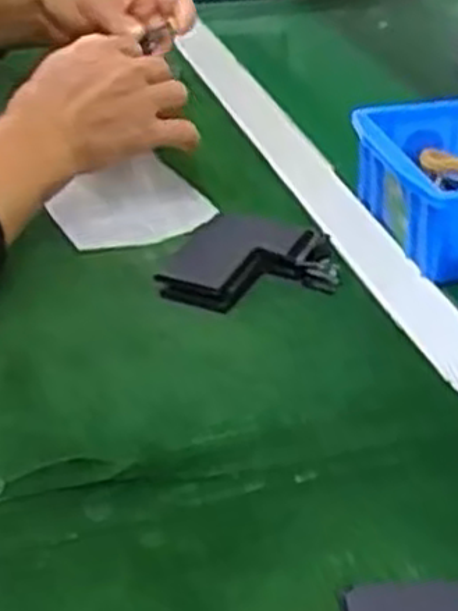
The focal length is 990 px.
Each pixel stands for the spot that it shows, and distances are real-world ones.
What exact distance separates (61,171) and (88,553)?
270 millimetres

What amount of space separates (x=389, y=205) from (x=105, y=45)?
0.685 feet

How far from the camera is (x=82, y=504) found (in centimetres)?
42.9

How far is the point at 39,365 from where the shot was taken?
0.517 metres

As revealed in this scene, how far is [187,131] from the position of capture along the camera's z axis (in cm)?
67.0

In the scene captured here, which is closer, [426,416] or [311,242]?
[426,416]

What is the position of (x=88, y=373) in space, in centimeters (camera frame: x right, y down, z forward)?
(-7.1, 3.5, 51.0)

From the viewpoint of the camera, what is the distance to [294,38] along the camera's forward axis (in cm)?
124.2

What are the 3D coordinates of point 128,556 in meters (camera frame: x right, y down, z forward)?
(-0.041, 0.103, 0.405)

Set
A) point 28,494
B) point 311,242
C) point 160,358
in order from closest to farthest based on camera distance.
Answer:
point 28,494
point 160,358
point 311,242

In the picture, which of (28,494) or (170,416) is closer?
(28,494)

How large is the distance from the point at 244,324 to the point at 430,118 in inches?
8.82

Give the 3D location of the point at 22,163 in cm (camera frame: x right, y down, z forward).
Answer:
(-11.9, -8.2, 59.1)

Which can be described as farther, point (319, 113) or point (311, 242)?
point (319, 113)

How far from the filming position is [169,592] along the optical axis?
1.267 ft

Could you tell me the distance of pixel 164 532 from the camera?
415 mm

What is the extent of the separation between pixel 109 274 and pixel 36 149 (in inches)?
3.30

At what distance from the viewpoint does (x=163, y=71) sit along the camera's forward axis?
0.677 m

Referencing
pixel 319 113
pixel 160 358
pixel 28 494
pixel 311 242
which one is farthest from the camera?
pixel 319 113

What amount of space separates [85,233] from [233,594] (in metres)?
0.318

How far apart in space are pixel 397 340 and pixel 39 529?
0.225m

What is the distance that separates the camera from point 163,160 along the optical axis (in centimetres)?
71.5

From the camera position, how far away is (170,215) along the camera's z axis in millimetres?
663
